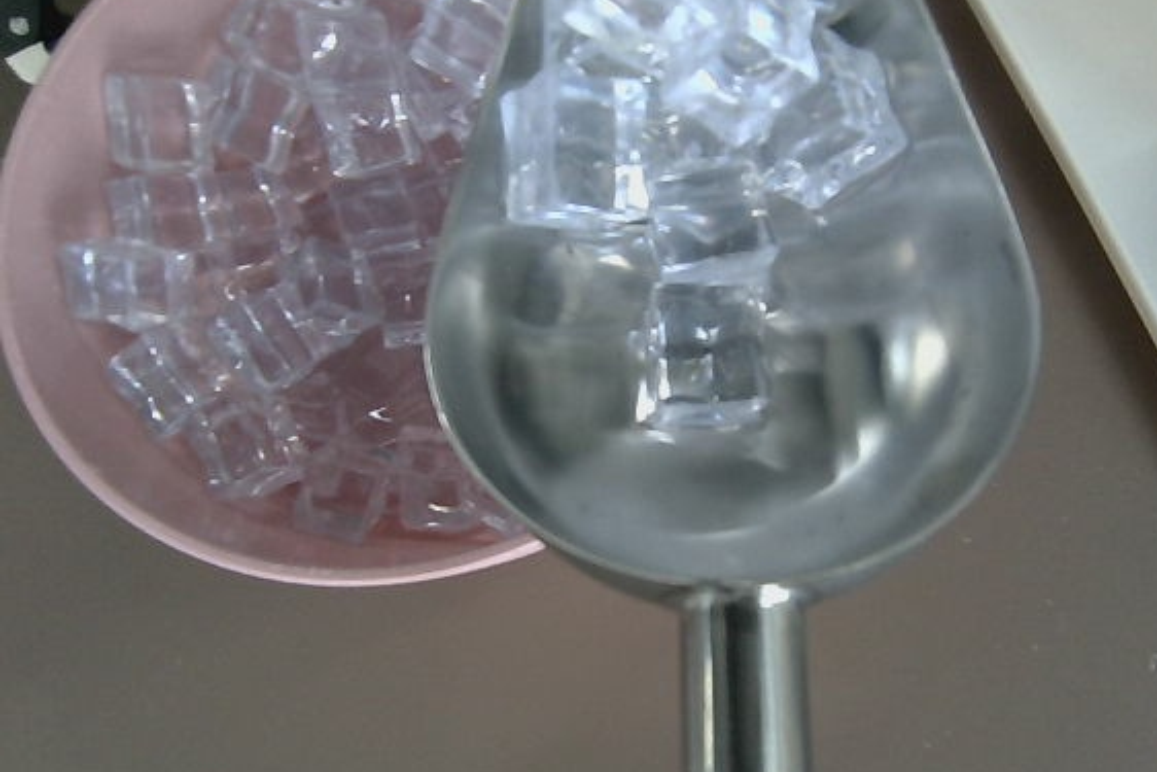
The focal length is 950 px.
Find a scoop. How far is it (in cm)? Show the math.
Pixel: (902, 328)
Edge pixels: (472, 467), (991, 467)
Size in the image = 991 − 472 = 519 px
Actual size ≈ 8.9 cm
Depth = focal length × actual size / size in the image = 950 × 8.9 / 519 = 16.3 cm
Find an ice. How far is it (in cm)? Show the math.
Pixel: (573, 126)
Edge pixels: (574, 68), (574, 227)
Size in the image = 227 − 68 = 159 px
Actual size ≈ 3.0 cm
Depth = focal length × actual size / size in the image = 950 × 3.0 / 159 = 17.9 cm
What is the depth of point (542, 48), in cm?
17.9
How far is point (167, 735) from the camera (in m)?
0.293
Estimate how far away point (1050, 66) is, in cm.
32.5
